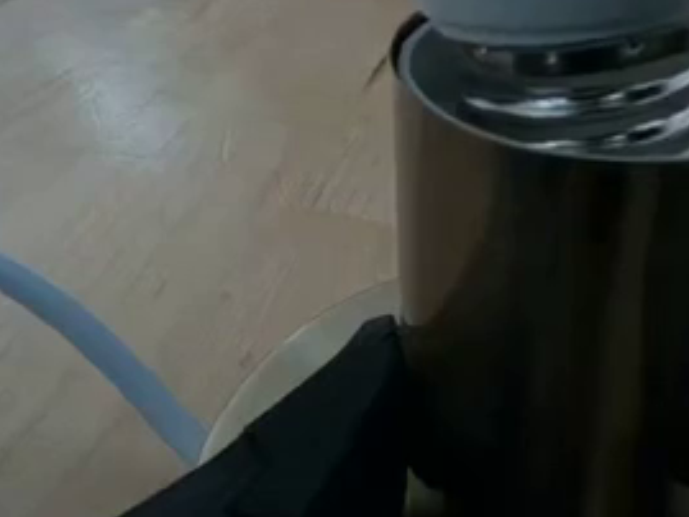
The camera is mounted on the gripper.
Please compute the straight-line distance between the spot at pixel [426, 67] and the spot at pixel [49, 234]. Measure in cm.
13.3 centimeters
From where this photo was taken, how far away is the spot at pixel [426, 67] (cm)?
7.4 centimeters
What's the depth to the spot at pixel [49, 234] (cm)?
18.8 centimeters
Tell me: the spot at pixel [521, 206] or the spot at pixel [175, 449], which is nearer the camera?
The spot at pixel [521, 206]
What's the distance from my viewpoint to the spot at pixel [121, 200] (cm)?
19.8 centimeters
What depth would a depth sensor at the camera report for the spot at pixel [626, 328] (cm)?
7.2 centimeters
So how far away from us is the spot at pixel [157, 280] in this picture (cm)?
17.5 centimeters
